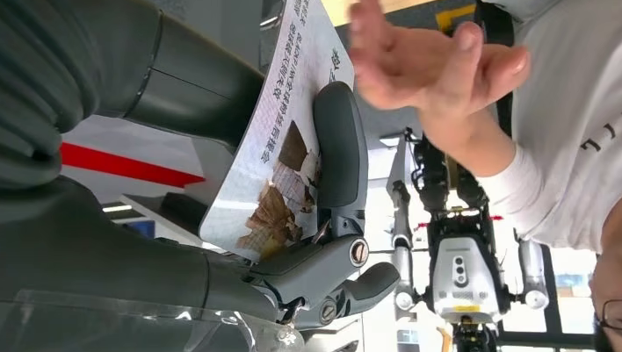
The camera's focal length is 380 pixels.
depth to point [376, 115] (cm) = 310.2
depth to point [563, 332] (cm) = 426.9
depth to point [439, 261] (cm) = 167.9
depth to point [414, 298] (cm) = 175.5
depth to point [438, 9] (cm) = 172.9
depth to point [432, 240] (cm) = 177.6
